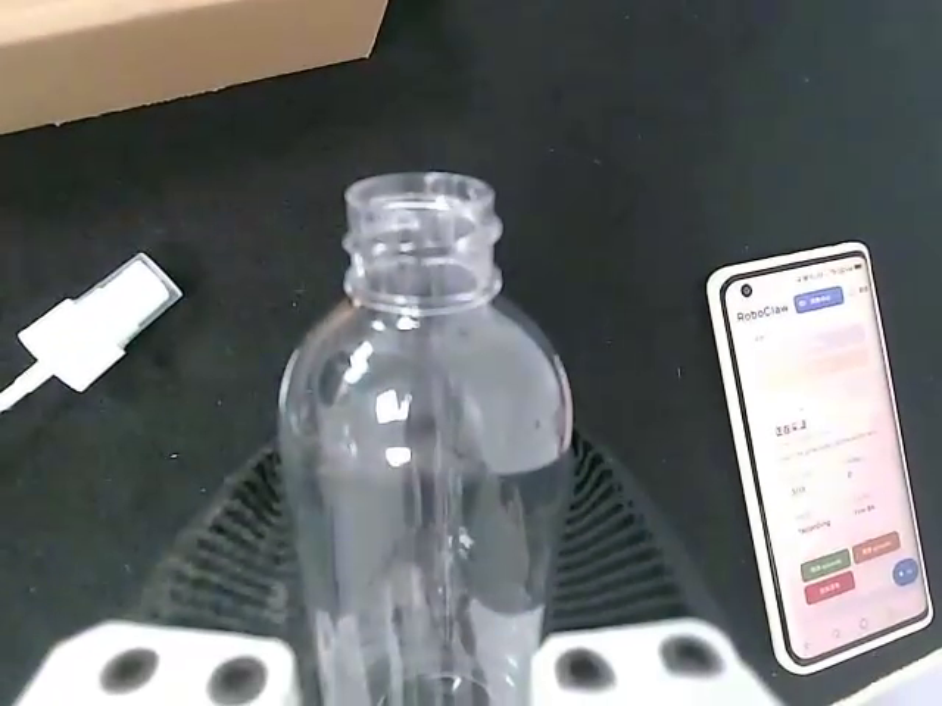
> In the real world, how long is the phone @ [817, 443] (cm)? Leave out the unit.
16.6
